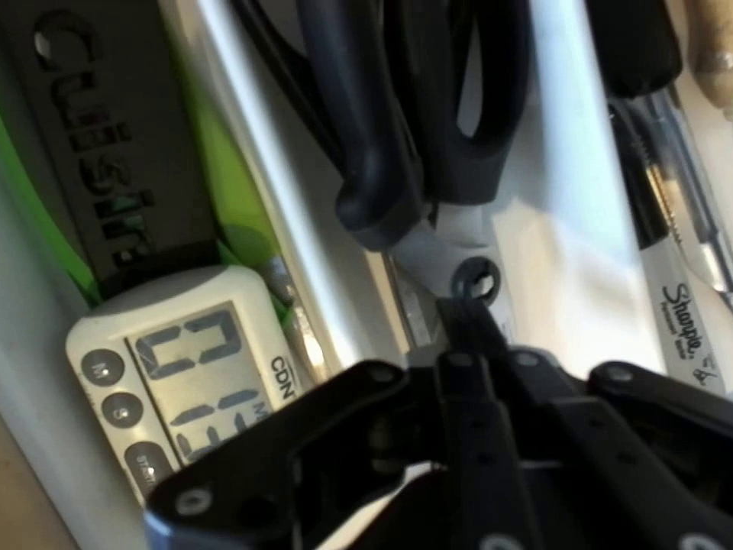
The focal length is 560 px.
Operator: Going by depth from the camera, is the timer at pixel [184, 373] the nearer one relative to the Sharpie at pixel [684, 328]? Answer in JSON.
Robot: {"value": true}
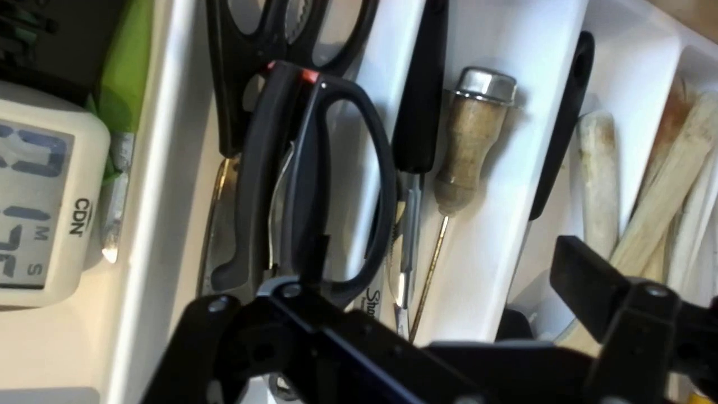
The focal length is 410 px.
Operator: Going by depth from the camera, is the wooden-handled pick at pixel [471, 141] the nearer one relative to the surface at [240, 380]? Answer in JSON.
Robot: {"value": false}
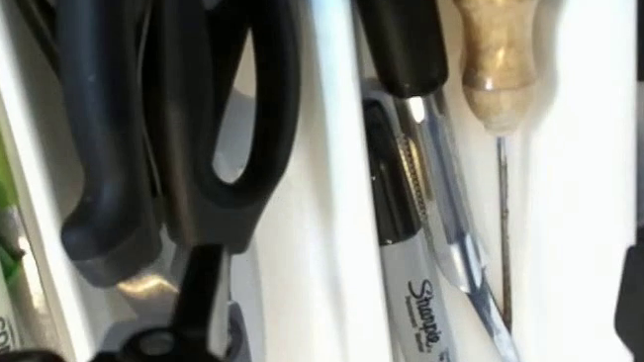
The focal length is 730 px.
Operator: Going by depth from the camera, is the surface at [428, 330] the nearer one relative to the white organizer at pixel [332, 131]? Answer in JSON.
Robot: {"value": false}
